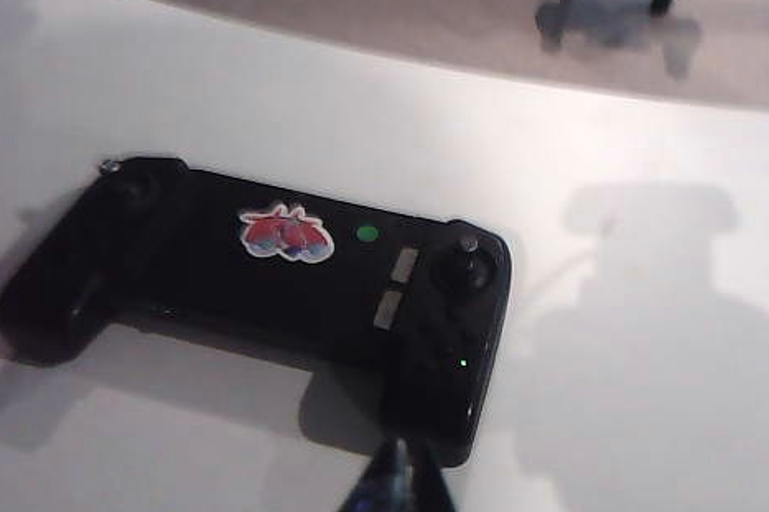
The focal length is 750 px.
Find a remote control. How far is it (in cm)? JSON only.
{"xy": [391, 293], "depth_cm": 34.3}
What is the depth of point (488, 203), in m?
0.417
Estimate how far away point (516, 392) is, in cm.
34.1
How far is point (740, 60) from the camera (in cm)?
165.8
